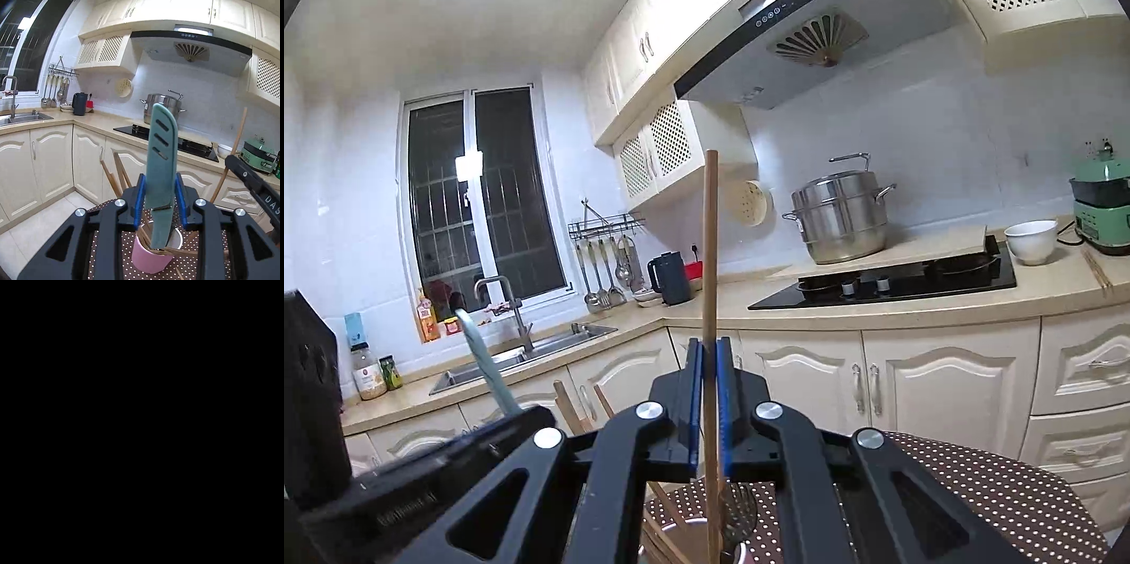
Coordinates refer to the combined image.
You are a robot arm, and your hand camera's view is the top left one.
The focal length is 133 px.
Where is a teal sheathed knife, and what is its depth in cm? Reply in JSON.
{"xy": [162, 150], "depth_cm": 10.1}
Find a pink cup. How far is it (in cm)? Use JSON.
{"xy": [151, 256], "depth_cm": 15.3}
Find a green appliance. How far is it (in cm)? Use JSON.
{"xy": [259, 157], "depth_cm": 72.3}
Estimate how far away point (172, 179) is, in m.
0.11
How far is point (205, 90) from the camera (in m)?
1.15
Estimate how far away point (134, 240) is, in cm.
26.3
